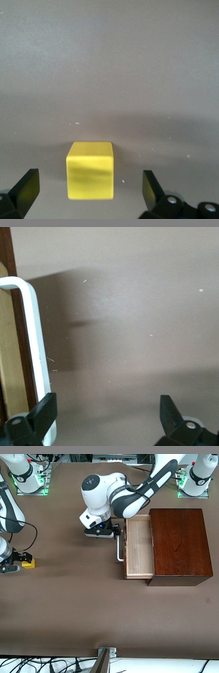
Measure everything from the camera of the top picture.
> gripper to the yellow block @ (90, 175) move?? left right up down fwd back
Give it in centimeters. Roughly is fine. Answer in JSON. Count right and down and forward as positive.
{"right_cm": 0, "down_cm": 1, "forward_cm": 2}
